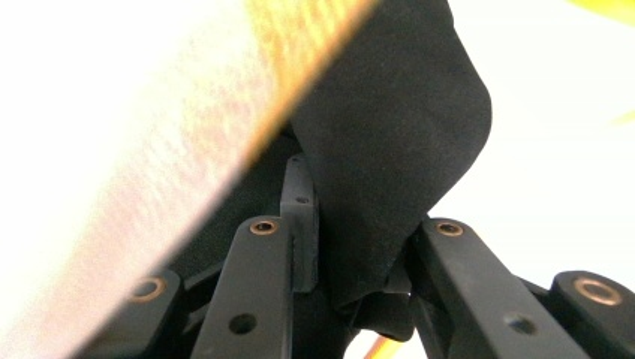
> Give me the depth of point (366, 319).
8.4 centimeters
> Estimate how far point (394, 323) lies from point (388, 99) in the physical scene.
5.6 centimeters
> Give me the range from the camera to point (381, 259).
7.4 centimeters
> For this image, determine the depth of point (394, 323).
8.3 centimeters
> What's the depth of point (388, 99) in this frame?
7.5 centimeters
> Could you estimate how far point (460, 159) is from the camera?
7.6 centimeters
